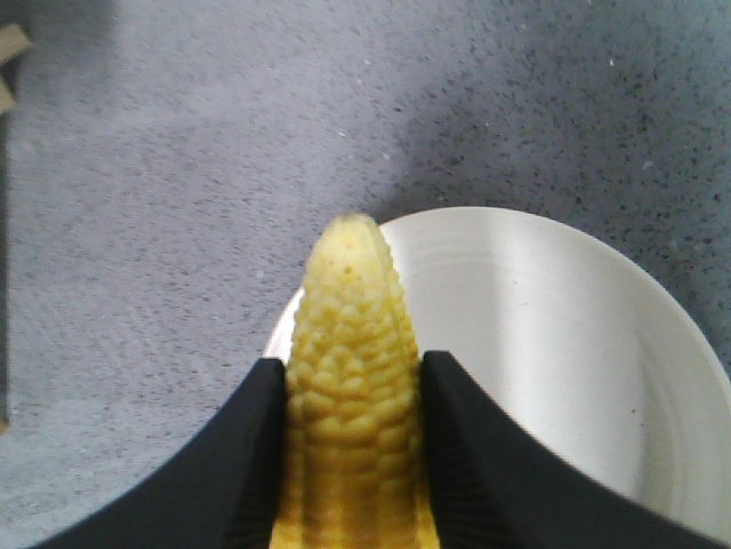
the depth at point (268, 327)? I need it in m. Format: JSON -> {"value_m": 0.295}
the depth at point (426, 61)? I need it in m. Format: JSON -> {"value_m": 0.277}
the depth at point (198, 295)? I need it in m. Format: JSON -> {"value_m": 0.319}
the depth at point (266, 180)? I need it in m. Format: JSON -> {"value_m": 0.309}
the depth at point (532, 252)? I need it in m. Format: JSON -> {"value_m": 0.223}
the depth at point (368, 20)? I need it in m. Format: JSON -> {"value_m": 0.285}
